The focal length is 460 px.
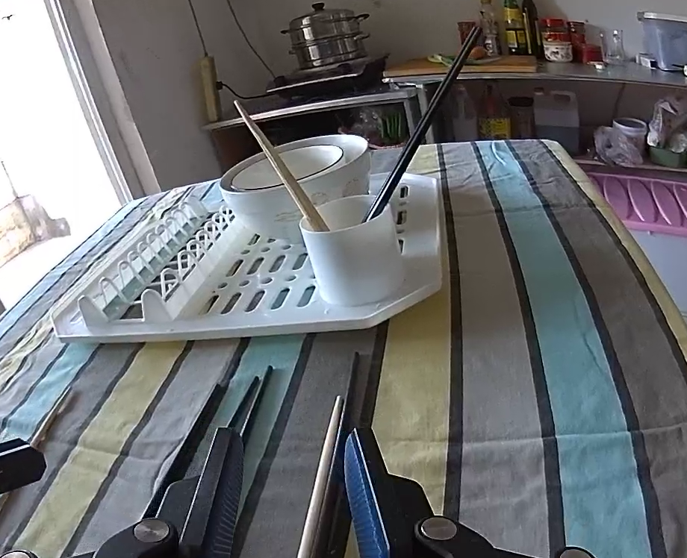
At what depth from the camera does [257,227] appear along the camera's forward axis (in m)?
0.433

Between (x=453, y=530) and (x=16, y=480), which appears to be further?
(x=16, y=480)

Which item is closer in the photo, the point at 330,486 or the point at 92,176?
the point at 330,486

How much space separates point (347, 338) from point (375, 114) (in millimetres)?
1172

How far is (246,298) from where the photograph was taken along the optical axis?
38.5 cm

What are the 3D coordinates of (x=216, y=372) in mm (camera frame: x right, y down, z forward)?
(-90, 66, 315)

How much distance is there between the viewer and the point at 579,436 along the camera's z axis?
21.2 cm

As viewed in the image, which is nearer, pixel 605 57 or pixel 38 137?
pixel 605 57

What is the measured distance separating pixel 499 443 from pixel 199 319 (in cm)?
25.4

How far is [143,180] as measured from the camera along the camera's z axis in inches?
53.23

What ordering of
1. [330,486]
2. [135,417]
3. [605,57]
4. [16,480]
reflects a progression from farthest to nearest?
[605,57]
[135,417]
[330,486]
[16,480]

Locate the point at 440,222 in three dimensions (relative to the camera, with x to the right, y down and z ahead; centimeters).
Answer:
(8.9, -5.2, 41.6)

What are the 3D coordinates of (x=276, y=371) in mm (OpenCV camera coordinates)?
(-45, 62, 304)

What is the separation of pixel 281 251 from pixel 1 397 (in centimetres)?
31.7

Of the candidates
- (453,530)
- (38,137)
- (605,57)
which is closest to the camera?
(453,530)

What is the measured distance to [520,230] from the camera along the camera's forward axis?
40.5 centimetres

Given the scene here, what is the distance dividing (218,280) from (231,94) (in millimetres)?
1385

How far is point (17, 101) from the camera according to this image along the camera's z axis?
7.548 feet

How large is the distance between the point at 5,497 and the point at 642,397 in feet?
1.385

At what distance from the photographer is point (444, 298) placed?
0.340 meters

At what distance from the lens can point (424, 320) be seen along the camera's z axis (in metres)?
0.322

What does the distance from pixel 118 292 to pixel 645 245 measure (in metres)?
1.307

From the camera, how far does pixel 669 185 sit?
124.8 centimetres
